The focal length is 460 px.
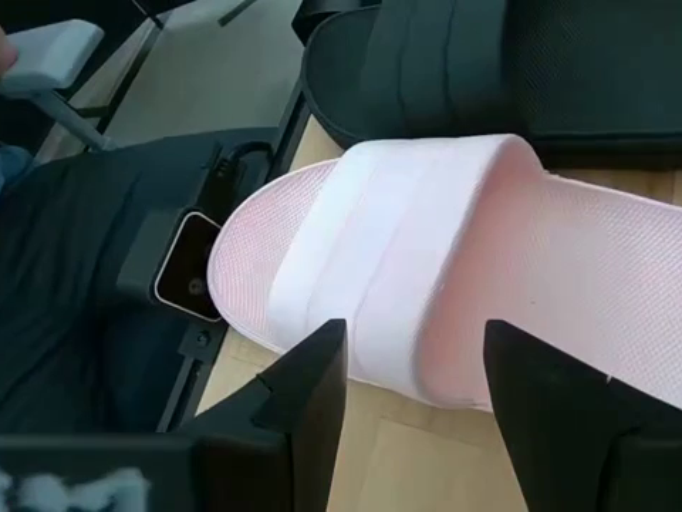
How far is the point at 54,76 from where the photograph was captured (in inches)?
26.53

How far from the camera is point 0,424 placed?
552 mm

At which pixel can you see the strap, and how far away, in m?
[382, 242], 0.158 m

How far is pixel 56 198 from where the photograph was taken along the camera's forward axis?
26.34 inches

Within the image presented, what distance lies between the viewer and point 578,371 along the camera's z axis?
0.074 m

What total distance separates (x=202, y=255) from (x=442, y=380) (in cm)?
12.6

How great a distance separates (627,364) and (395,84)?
0.436 ft

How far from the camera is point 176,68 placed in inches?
74.75

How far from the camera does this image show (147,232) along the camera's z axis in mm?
210

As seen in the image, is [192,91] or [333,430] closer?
[333,430]

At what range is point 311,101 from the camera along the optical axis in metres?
0.247

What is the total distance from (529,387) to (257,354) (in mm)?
163

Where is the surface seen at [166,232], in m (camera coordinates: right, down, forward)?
(-0.075, -0.010, 0.204)

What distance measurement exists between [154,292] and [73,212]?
1.733ft

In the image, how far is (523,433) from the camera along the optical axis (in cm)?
8.3

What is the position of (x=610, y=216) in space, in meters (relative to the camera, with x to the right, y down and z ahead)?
(0.094, -0.014, 0.156)

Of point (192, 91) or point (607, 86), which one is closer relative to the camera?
point (607, 86)

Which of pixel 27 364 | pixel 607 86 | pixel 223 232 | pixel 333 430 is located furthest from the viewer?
pixel 27 364
